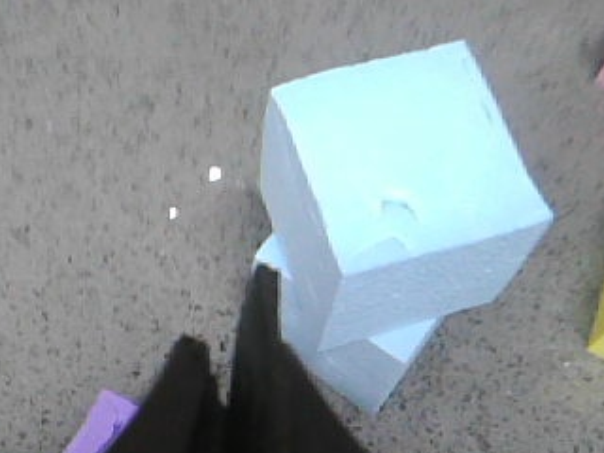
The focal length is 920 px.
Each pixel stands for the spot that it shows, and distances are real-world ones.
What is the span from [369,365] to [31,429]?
12.3cm

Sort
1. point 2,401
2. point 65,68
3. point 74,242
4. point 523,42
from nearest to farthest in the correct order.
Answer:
1. point 2,401
2. point 74,242
3. point 65,68
4. point 523,42

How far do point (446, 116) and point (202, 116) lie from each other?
0.156 m

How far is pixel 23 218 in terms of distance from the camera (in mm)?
360

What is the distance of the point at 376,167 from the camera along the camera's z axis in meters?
0.246

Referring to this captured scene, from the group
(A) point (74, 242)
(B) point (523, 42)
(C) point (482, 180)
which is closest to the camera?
(C) point (482, 180)

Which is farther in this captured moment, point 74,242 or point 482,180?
point 74,242

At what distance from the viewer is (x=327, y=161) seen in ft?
0.805

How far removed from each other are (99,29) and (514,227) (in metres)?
0.232

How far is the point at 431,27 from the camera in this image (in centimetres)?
41.9

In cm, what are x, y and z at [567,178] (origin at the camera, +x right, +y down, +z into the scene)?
(10.9, -2.0, 39.0)

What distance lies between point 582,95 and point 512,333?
11.7 centimetres

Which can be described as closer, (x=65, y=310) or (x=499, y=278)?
(x=499, y=278)

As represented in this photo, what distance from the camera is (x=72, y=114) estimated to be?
0.382 metres

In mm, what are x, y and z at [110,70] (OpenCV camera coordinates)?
(-83, -67, 394)

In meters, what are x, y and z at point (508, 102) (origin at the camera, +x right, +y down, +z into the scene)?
(0.089, -0.053, 0.405)

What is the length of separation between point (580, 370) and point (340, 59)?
6.39 inches

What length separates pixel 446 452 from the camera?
33.6 cm

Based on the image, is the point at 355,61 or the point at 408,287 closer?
the point at 408,287

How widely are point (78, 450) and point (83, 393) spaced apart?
67 mm

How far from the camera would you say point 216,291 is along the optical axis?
35.4cm

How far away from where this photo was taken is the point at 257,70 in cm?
40.1

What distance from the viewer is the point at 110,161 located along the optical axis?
37.4 centimetres
